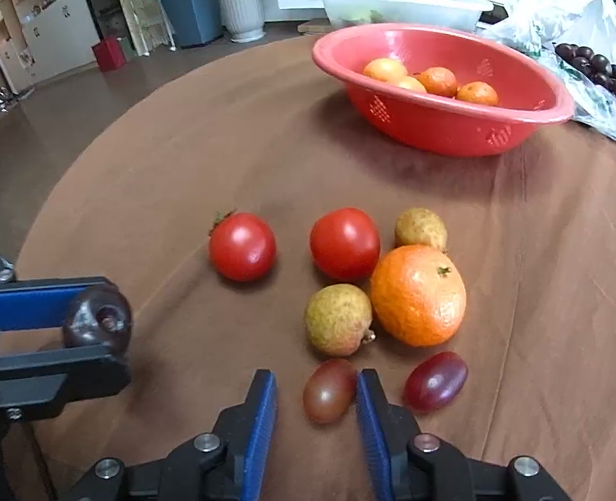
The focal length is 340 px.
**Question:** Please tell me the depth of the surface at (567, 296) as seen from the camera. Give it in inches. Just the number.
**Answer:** 5.5

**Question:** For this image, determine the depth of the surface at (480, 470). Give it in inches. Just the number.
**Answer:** 2.5

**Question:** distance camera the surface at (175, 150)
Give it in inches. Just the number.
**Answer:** 10.0

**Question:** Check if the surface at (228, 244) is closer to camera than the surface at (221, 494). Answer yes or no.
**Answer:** No.

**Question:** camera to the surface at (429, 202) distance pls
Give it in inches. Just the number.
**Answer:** 7.3

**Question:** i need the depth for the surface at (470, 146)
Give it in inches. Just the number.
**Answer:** 7.4

